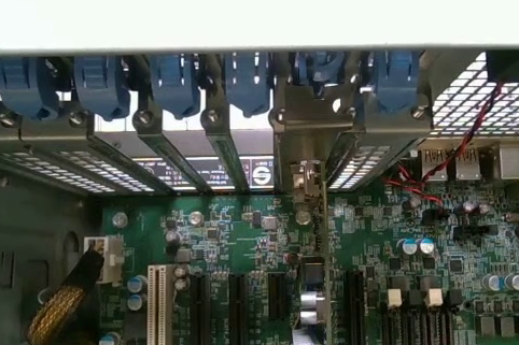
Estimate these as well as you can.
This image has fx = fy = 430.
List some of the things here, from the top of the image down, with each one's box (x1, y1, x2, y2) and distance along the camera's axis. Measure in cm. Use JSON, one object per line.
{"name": "blue plastic clip", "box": [373, 51, 420, 114], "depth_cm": 11.2}
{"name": "blue plastic clip", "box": [224, 52, 270, 117], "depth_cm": 11.2}
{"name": "blue plastic clip", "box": [295, 52, 345, 86], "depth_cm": 11.5}
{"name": "blue plastic clip", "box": [149, 54, 200, 120], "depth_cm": 11.2}
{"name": "blue plastic clip", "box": [74, 56, 130, 120], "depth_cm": 11.2}
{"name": "blue silver capacitor", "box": [397, 239, 418, 256], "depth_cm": 22.7}
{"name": "black memory slot", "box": [267, 272, 289, 321], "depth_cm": 22.6}
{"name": "blue silver capacitor", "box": [126, 275, 148, 293], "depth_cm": 22.4}

